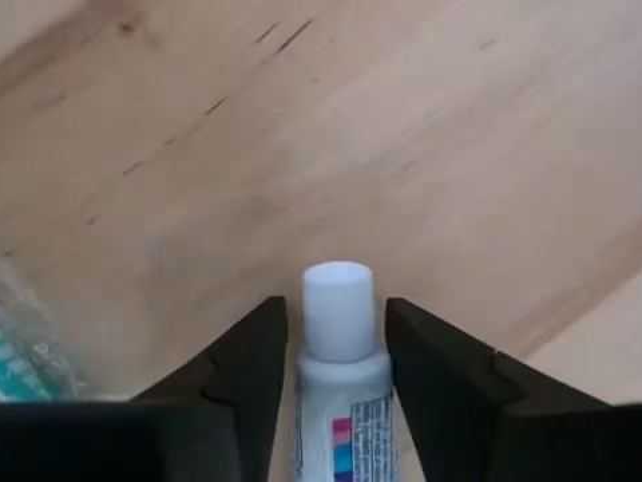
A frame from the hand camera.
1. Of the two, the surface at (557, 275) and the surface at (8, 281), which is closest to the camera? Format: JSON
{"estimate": "surface at (8, 281)"}
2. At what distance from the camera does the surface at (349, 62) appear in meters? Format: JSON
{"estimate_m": 0.100}
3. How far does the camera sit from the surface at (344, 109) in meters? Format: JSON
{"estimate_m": 0.101}
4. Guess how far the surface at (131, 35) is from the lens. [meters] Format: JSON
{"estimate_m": 0.089}
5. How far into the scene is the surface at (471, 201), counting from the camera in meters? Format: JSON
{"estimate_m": 0.113}
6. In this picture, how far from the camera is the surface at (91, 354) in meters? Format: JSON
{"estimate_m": 0.098}
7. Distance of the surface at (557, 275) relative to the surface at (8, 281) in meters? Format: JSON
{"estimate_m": 0.138}
